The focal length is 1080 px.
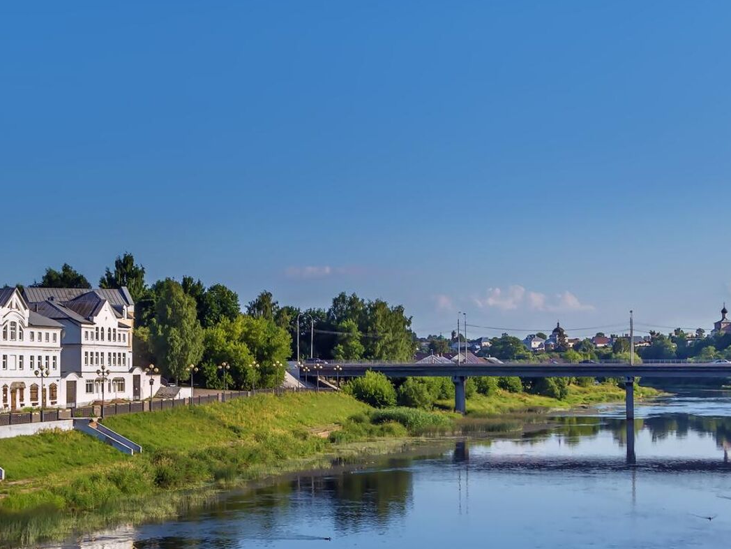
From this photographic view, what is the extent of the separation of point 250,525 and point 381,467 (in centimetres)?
2723

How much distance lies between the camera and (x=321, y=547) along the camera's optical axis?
45123mm

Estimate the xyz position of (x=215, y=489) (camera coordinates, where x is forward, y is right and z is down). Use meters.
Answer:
(61.61, -8.72, 12.49)

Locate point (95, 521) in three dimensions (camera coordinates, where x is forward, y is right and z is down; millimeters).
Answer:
(49317, -12645, 11539)

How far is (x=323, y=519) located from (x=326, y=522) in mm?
786

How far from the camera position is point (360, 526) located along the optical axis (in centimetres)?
5050

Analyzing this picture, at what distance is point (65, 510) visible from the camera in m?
50.3

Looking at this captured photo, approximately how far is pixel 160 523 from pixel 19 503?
661 centimetres

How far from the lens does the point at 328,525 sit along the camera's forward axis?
50503 millimetres

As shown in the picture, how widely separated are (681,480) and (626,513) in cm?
1578

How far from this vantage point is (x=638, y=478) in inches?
2789

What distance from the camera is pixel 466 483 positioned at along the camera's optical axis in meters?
67.7

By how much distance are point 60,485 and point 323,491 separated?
16.0 metres

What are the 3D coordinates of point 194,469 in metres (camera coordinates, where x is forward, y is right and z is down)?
(65.60, -10.54, 12.01)

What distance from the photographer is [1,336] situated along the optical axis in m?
77.9

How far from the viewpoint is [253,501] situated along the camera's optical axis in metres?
57.8

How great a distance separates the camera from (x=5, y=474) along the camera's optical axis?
5308 cm
